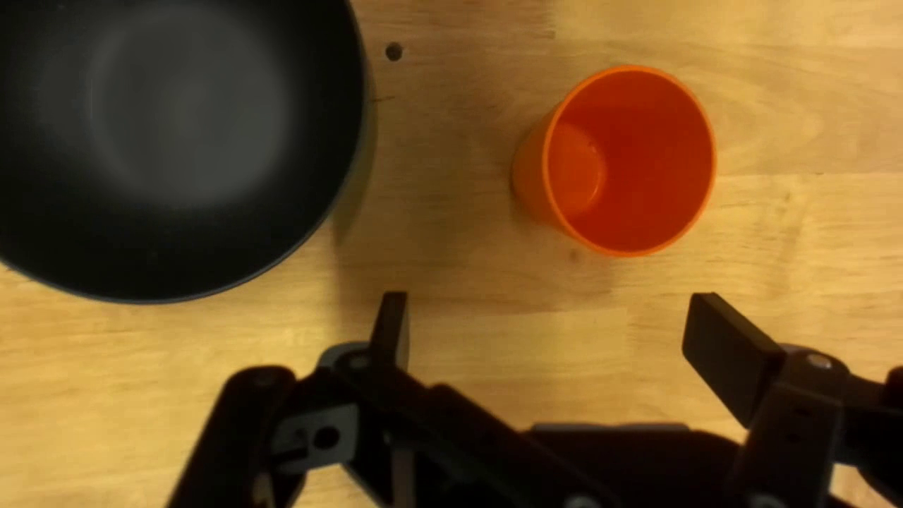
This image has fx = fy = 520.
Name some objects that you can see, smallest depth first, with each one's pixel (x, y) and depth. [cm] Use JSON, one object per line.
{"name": "black bowl", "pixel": [152, 150], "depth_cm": 26.4}
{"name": "orange plastic cup", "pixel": [624, 166], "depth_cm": 28.4}

